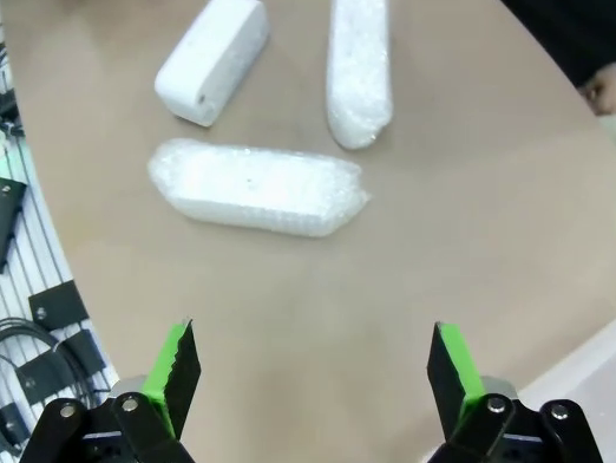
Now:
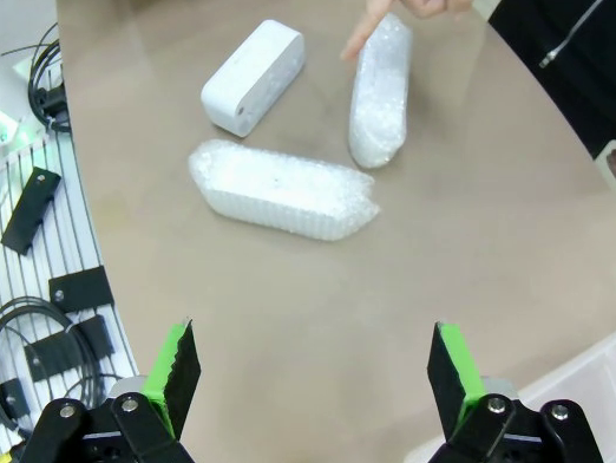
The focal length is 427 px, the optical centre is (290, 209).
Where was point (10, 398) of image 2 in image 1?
[9, 424]
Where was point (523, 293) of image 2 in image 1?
[532, 272]
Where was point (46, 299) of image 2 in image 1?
[29, 318]
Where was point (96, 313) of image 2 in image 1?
[81, 328]
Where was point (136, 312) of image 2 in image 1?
[117, 334]
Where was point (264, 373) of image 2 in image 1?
[262, 387]
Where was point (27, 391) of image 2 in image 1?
[25, 415]
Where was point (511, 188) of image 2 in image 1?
[512, 155]
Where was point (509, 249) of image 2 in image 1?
[514, 225]
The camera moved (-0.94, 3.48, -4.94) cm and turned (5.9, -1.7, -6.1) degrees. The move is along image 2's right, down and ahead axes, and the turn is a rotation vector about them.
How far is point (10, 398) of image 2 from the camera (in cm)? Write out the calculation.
In image 1: (9, 424)
Lens distortion: too large to triangulate
Depth by eye ≈ 51.8 cm
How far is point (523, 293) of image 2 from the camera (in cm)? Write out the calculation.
In image 1: (532, 272)
Lens distortion: too large to triangulate
Depth by eye ≈ 40.7 cm
